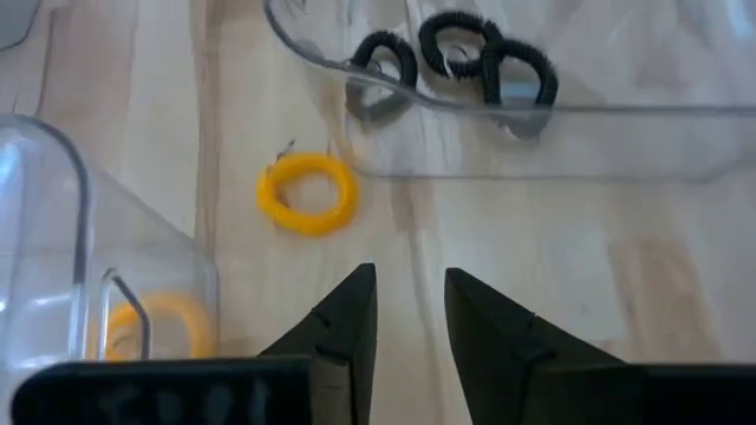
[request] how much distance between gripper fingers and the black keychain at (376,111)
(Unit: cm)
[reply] 14.5 centimetres.
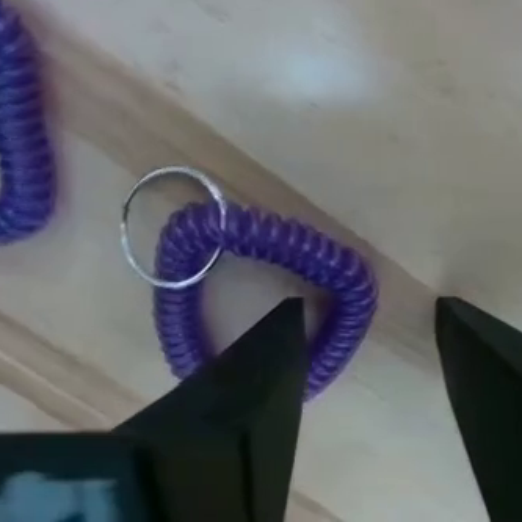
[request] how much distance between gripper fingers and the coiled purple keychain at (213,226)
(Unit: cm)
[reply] 4.1 centimetres.
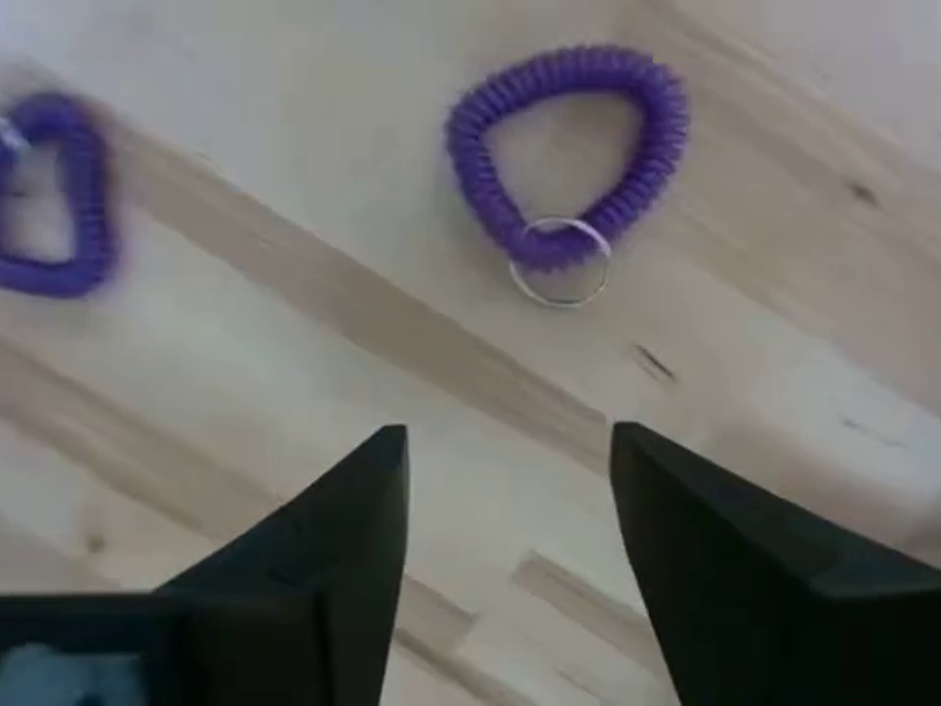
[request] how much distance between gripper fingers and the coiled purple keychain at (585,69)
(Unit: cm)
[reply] 8.8 centimetres.
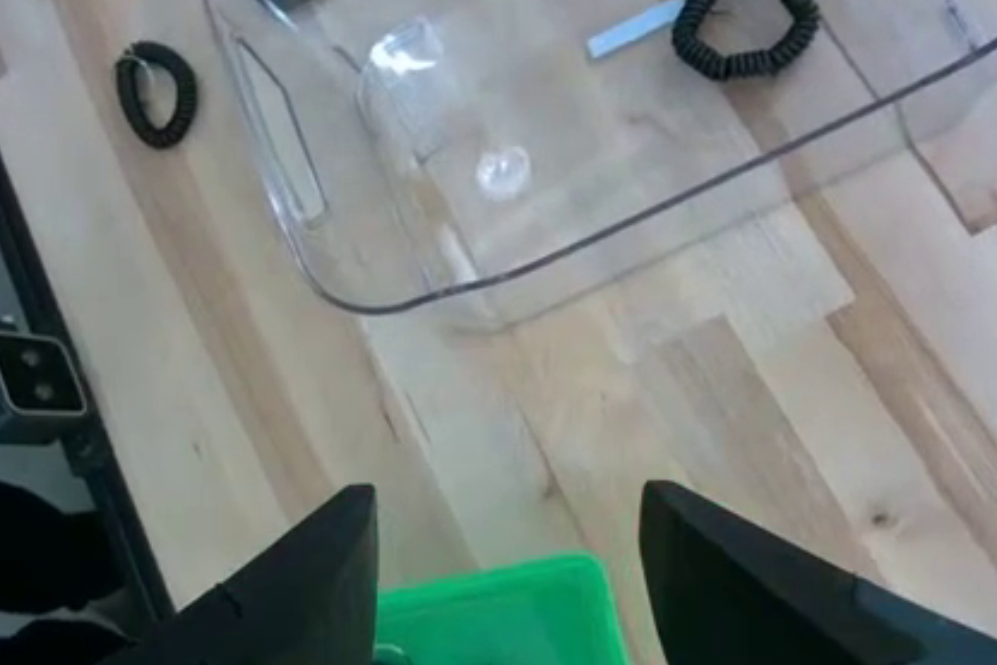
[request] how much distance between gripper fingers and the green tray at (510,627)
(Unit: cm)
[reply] 21.4 centimetres.
